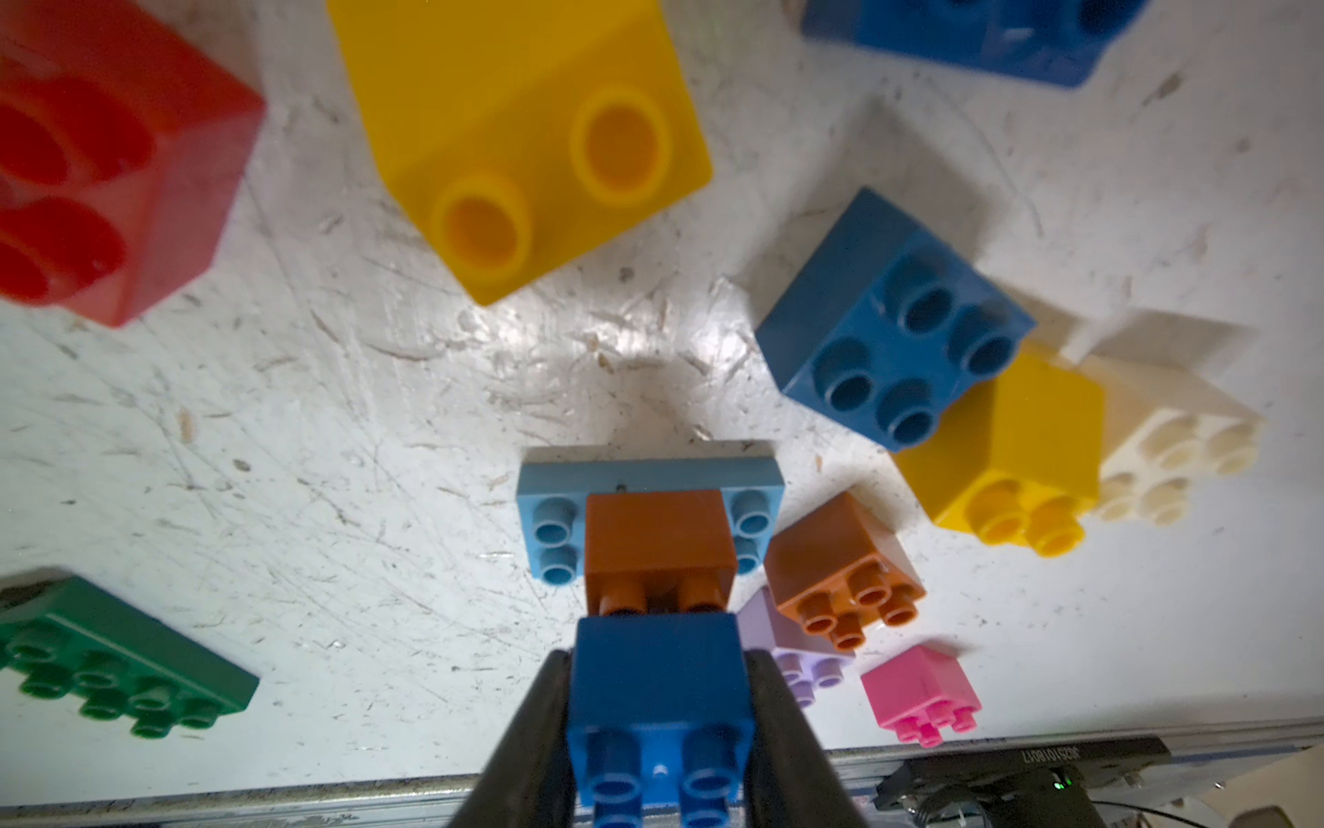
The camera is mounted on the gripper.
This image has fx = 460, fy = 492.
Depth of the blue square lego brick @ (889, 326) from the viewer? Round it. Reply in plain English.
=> Its depth is about 7 centimetres.
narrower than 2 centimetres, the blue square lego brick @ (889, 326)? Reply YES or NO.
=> NO
